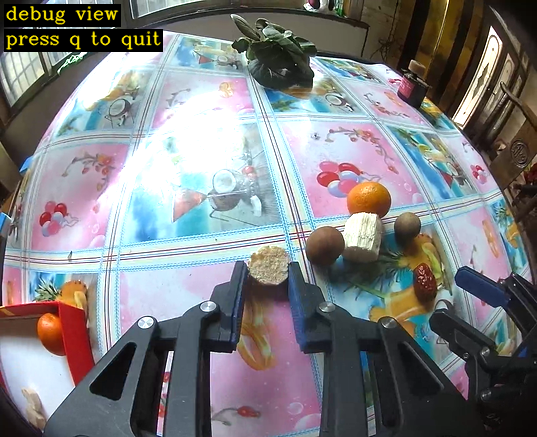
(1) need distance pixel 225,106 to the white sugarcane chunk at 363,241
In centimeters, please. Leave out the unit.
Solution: 22.0
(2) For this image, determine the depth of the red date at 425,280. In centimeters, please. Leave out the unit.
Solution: 11.4
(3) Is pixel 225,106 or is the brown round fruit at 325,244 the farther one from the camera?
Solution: pixel 225,106
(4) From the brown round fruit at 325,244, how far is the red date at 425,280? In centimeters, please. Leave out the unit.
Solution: 8.8
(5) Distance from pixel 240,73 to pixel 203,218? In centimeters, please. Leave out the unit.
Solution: 27.9
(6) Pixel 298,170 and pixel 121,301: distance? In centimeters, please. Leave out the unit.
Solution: 17.6
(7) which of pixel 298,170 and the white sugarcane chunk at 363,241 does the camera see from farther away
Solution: pixel 298,170
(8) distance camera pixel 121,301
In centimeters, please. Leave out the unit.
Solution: 11.4
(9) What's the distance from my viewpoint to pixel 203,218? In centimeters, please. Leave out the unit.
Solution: 14.8
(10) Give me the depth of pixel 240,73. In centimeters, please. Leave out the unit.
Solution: 28.3
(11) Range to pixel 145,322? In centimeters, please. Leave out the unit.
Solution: 6.4
